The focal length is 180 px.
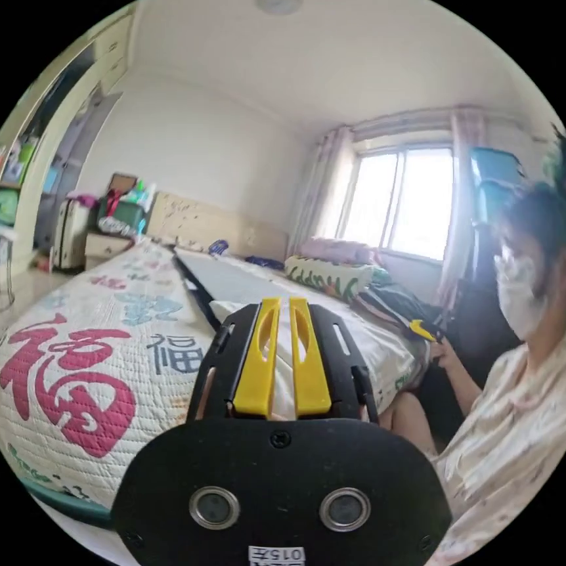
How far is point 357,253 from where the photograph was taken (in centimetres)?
153.1

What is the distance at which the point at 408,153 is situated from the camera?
1883 mm

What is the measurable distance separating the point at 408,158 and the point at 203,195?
296.7 cm

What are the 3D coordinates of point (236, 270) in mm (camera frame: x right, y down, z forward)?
(-327, -86, 1255)

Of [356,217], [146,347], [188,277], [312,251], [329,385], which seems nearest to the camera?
[329,385]

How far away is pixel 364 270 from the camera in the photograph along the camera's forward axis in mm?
1364

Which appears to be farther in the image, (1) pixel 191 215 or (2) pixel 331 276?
(1) pixel 191 215

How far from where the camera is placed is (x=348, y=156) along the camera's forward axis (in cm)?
245.0

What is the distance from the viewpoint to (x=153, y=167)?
187.8 centimetres

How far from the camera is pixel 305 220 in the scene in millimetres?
2731

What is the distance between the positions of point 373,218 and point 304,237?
1.023 m

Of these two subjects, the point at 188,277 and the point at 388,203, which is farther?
the point at 388,203

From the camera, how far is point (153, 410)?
0.435ft

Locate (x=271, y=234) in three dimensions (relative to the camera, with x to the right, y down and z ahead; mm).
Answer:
(-198, -824, 3083)

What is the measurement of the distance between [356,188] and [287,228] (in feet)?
4.540

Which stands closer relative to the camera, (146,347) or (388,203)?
(146,347)

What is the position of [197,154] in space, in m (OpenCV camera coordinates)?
(-1.255, -1.896, 2.168)

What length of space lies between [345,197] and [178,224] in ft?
8.099

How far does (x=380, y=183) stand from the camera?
2238 mm

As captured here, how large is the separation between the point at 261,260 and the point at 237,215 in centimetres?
81.6

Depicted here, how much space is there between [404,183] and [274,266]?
2.186 metres

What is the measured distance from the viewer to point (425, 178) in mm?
1702

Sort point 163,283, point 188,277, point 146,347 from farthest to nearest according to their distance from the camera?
1. point 188,277
2. point 163,283
3. point 146,347
